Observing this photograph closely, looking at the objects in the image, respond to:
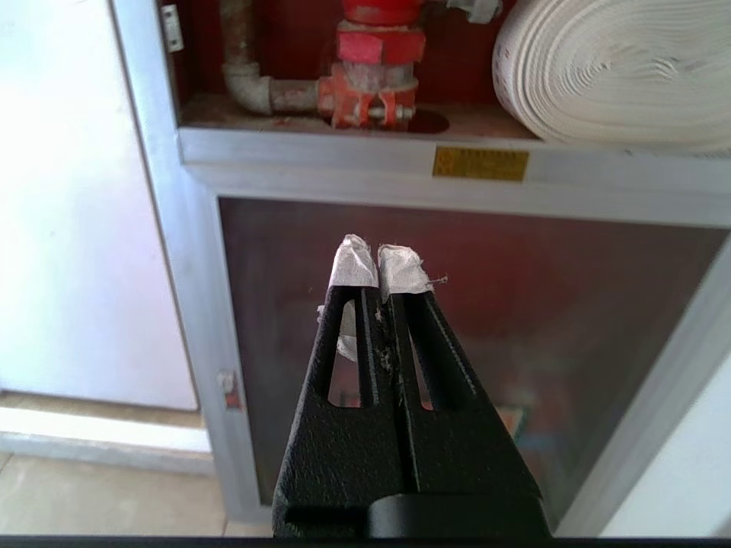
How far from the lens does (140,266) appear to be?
886 mm

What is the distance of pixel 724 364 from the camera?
64.6 centimetres

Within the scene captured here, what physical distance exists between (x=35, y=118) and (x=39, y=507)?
0.946 m

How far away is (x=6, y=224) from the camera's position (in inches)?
33.26

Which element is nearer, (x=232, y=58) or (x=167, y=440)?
(x=232, y=58)

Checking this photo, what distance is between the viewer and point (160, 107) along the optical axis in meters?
0.482

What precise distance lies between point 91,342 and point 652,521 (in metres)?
1.086

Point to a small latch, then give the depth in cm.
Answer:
(230, 389), 73.4 cm

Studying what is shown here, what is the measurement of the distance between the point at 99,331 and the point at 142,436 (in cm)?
32.6

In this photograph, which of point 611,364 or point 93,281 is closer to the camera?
point 611,364

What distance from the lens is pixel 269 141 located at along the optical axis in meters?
0.499

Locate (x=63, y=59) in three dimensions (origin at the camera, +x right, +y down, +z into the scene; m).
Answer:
(-0.431, -0.306, 0.668)

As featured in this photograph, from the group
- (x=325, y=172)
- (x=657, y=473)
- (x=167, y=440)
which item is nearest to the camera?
(x=325, y=172)

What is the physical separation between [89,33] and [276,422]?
2.062ft

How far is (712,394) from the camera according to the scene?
2.185ft

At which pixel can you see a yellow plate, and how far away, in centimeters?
(480, 162), 50.2 centimeters

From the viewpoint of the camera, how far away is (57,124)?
2.388 ft

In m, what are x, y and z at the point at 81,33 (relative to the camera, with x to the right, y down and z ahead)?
(-0.392, -0.332, 0.647)

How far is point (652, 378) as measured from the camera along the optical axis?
0.674m
